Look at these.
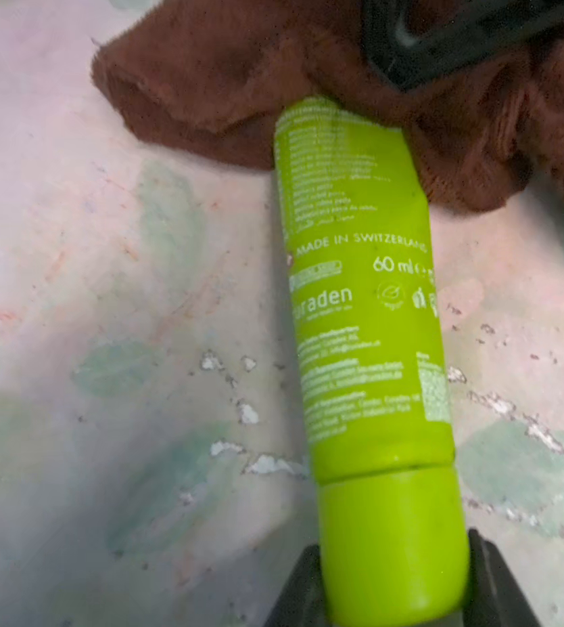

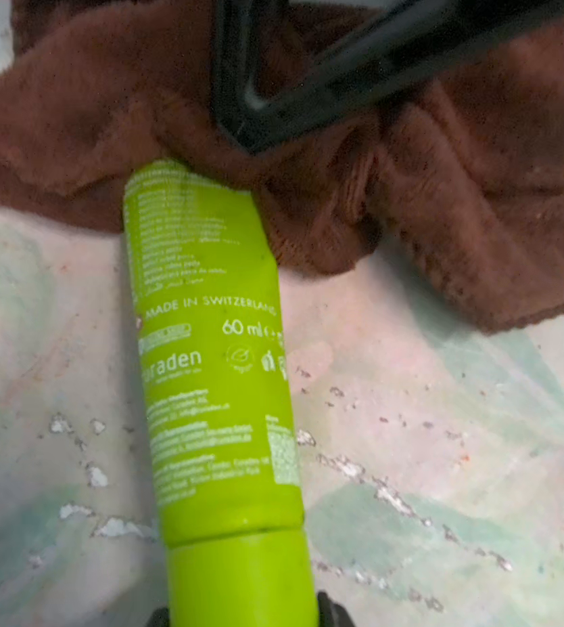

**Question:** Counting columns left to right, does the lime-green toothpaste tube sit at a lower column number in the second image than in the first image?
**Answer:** Yes

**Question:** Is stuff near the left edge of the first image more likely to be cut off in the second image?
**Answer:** Yes

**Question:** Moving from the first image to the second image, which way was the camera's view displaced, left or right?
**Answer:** Right

